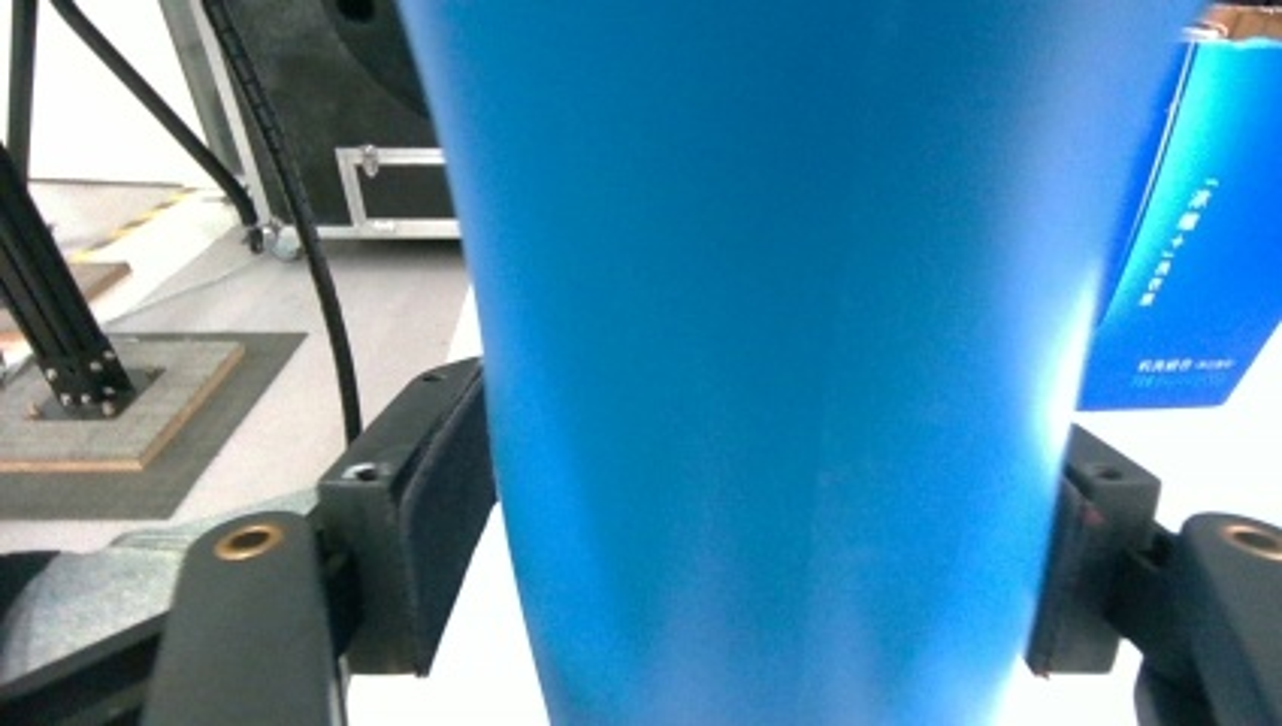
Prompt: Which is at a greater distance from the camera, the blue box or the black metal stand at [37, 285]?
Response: The black metal stand

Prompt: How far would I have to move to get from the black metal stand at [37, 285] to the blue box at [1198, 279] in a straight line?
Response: 1719 mm

